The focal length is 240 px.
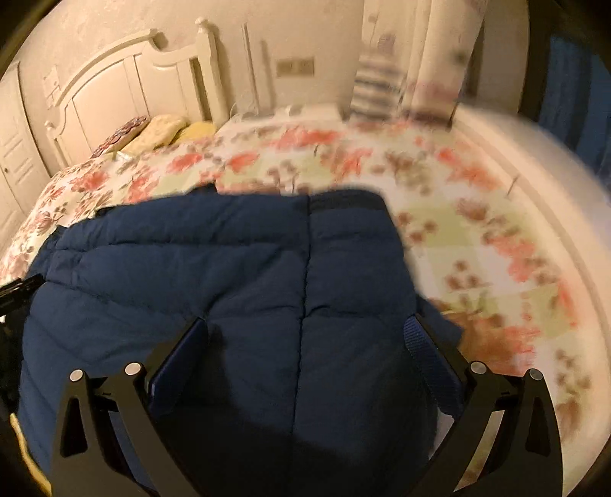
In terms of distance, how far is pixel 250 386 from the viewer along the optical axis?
0.304 ft

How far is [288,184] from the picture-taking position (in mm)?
270

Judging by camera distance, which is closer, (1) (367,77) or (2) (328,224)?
(2) (328,224)

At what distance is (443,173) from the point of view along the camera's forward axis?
0.277 metres

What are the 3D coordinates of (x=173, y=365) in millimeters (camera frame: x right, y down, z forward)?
(-51, 43, 72)

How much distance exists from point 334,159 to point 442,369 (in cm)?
29.3

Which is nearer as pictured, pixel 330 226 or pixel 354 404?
pixel 354 404

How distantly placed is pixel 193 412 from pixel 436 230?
0.786ft

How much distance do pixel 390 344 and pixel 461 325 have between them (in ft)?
0.285

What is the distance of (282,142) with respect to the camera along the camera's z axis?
355 mm

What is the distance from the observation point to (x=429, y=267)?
0.592 feet

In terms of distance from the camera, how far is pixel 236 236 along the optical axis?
139 mm

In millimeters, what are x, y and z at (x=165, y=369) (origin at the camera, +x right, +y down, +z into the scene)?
(-51, 42, 66)

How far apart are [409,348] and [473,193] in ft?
0.838

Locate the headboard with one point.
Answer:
[126,88]

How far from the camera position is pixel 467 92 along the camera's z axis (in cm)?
46.2

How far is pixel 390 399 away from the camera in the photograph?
0.087m

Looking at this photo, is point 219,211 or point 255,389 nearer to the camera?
point 255,389
